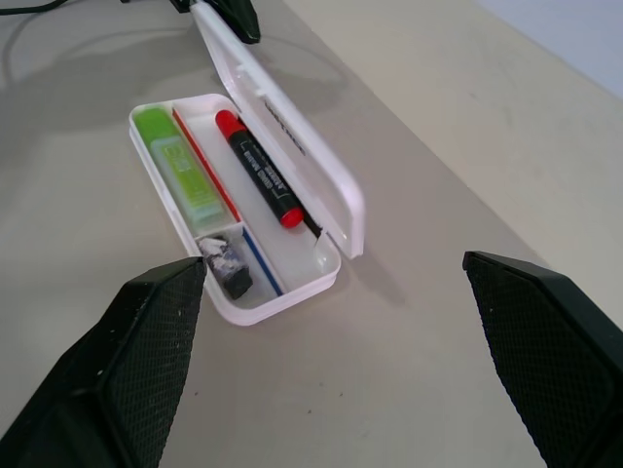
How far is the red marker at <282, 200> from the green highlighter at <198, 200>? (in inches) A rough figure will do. 2
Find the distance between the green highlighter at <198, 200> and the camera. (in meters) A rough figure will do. 0.25
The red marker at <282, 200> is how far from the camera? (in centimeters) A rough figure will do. 26
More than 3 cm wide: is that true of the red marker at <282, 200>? no
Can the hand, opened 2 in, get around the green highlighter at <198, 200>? yes
